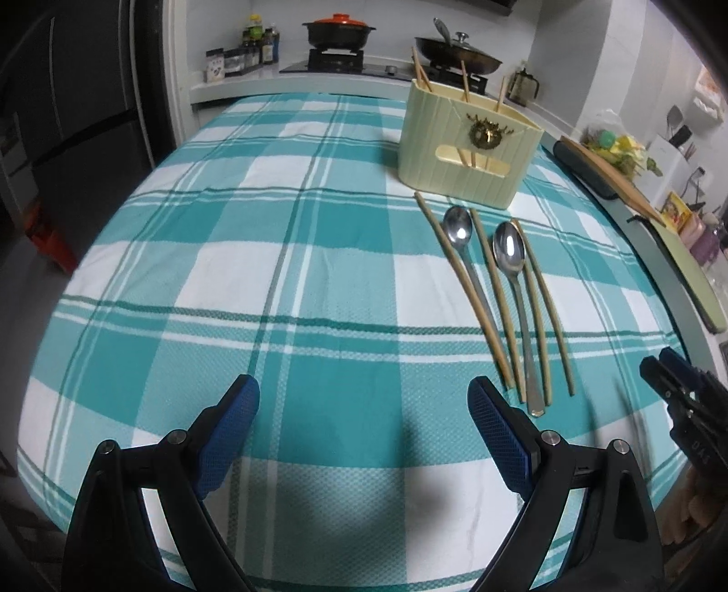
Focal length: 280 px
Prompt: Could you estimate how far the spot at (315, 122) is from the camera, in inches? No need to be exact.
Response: 17 inches.

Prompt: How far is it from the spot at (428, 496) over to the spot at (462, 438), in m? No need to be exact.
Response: 0.04 metres.

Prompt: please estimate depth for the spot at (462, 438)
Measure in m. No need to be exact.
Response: 0.15 metres.

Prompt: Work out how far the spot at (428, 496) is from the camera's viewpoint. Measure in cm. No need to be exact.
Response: 13 centimetres.

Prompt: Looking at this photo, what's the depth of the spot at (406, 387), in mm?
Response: 171 millimetres.

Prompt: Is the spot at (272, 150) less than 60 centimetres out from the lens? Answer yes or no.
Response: Yes.

